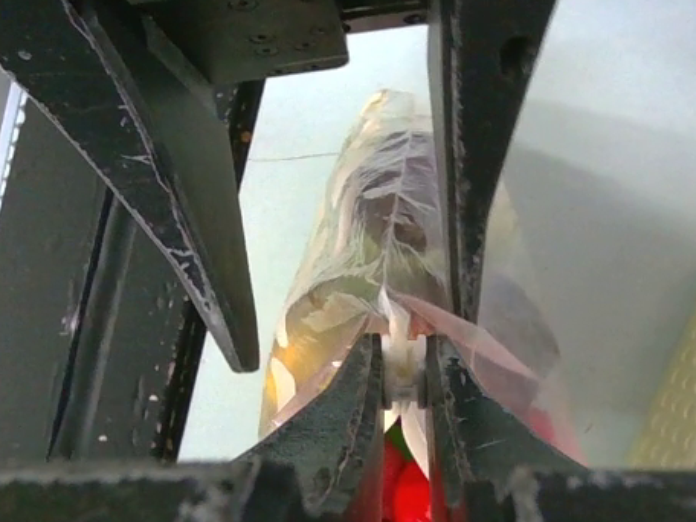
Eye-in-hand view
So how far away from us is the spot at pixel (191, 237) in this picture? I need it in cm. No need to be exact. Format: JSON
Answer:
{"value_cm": 15}
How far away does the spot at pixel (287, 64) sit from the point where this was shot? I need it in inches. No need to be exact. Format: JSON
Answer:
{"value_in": 7}
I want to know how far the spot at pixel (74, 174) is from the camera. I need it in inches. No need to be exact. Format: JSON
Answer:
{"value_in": 16}
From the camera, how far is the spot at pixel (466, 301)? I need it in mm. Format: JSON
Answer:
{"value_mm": 158}
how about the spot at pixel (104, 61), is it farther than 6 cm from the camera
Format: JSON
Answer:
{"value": true}
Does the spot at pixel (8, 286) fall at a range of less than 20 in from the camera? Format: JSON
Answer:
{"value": true}
